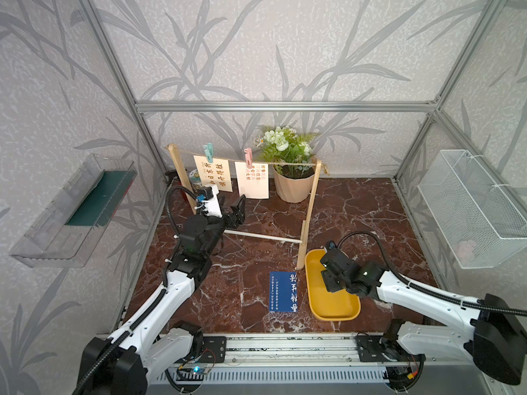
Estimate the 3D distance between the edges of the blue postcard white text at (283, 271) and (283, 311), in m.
0.138
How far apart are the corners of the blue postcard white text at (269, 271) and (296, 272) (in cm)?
10.2
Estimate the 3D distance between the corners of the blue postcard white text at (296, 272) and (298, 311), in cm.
13.6
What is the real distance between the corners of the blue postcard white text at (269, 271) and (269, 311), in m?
0.136
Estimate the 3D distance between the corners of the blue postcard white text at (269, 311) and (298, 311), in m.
0.099
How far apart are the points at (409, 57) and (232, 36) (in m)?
0.614
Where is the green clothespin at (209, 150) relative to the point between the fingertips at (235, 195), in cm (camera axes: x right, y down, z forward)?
-5.4, -11.7, -9.9
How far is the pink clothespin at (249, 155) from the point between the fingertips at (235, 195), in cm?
16.1
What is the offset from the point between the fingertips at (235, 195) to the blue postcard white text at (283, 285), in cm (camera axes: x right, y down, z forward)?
15.5, 32.8, 13.1
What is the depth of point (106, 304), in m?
0.832
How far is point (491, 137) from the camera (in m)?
0.754
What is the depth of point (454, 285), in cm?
90.0
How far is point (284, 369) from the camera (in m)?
0.723
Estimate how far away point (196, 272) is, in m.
0.566
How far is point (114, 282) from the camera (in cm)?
87.1
